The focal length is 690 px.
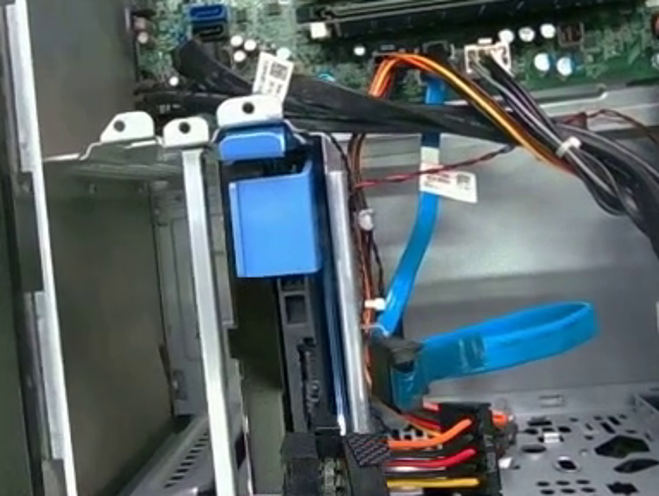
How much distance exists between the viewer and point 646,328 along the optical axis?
0.331m

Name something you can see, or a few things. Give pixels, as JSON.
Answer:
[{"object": "blue data cable", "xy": [499, 340]}]

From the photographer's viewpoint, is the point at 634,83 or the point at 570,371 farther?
the point at 570,371

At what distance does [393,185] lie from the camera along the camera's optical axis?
0.333 metres

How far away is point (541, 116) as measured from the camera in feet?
0.844

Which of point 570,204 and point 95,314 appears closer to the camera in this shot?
point 95,314

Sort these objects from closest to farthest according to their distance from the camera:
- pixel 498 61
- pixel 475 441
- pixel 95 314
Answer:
pixel 475 441 → pixel 95 314 → pixel 498 61

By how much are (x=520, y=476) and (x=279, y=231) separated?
0.152 meters

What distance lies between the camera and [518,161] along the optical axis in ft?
1.083

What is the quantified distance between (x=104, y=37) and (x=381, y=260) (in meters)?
0.164

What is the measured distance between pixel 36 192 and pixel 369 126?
12.9cm

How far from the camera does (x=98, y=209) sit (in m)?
0.266

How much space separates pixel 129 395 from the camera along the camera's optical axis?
273 millimetres

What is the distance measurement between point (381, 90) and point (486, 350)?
0.116 metres

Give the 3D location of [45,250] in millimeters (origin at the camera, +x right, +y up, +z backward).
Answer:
(-75, -1, -175)

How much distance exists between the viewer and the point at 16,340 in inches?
6.76

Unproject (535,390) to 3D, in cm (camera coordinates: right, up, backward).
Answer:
(9.9, -6.8, -34.0)

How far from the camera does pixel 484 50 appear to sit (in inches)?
11.31
